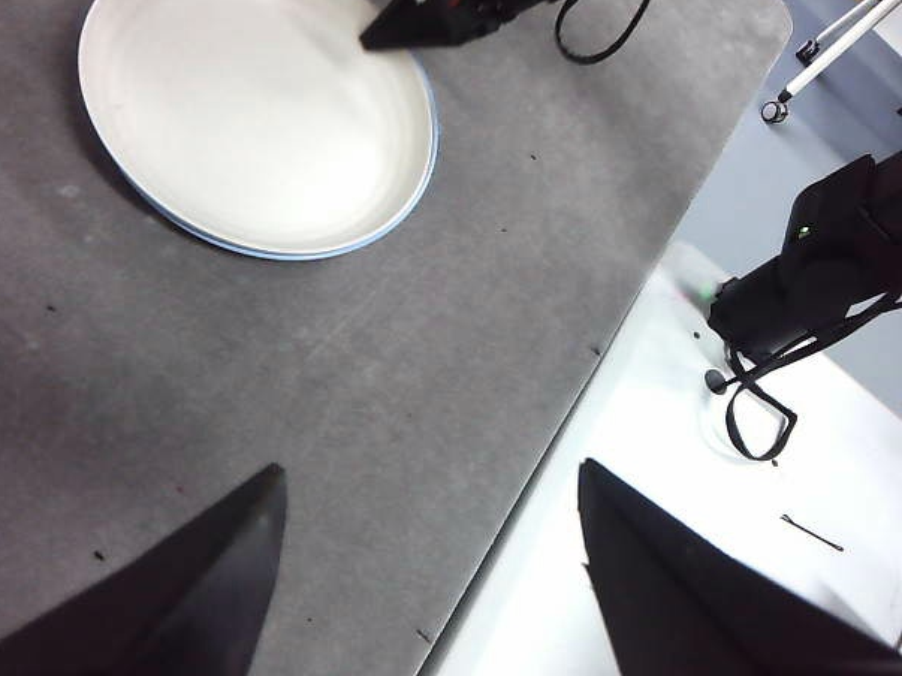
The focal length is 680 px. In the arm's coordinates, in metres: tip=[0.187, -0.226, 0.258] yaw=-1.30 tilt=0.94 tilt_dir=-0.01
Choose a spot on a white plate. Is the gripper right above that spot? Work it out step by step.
White plate: pixel (243, 100)
Where the gripper would land: (259, 627)
Error right in the image: about -0.050 m
Error up in the image: about 0.298 m
Image right, in the arm's axes = (cos(yaw), sin(yaw)) = (cos(-1.30), sin(-1.30)) = (0.267, -0.964)
Image up, in the arm's axes = (-sin(yaw), cos(yaw)) = (0.964, 0.267)
Move = error right * image right + error up * image up = -0.050 * (0.267, -0.964) + 0.298 * (0.964, 0.267) = (0.274, 0.128) m
Target = tip + move = (0.187, -0.226) + (0.274, 0.128) = (0.461, -0.098) m
Length of the move = sqrt(0.274^2 + 0.128^2) = 0.302 m
Lined up (within 0.02 m)? 0.302 >= 0.02, so no
